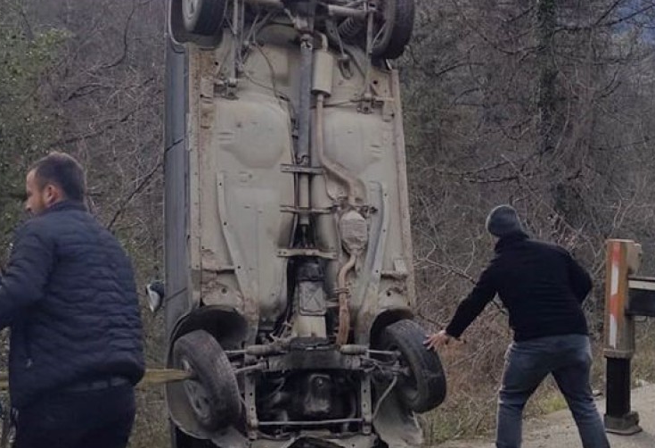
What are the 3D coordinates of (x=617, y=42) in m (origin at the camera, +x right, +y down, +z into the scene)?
(5.38, -3.37, 19.55)

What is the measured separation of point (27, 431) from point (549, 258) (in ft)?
10.2

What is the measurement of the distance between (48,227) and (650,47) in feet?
56.5

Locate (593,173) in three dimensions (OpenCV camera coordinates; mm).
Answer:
(4638, -873, 18424)

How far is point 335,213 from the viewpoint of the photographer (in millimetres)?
6882

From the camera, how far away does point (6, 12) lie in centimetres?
927

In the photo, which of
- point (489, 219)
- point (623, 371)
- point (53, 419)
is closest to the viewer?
point (53, 419)

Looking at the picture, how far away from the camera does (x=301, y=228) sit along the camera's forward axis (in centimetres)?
687

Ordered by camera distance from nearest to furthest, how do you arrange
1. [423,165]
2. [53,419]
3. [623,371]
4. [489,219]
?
1. [53,419]
2. [489,219]
3. [623,371]
4. [423,165]

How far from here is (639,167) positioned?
20.5 meters

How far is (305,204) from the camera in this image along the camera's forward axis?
22.5 feet

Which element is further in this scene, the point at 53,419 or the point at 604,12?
the point at 604,12

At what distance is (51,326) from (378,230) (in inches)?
125

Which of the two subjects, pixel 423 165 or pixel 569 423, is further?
pixel 423 165

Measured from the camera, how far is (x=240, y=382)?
6382 millimetres

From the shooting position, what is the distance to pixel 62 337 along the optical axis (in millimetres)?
4045

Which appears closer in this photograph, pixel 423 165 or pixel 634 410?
pixel 634 410

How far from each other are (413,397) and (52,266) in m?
3.05

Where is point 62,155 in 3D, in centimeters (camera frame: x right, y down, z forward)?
(-105, -27, 439)

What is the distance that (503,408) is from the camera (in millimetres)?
6127

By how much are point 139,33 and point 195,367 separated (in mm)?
8994

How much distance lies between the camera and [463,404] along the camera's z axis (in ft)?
28.8

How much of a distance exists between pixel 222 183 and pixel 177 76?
0.86m
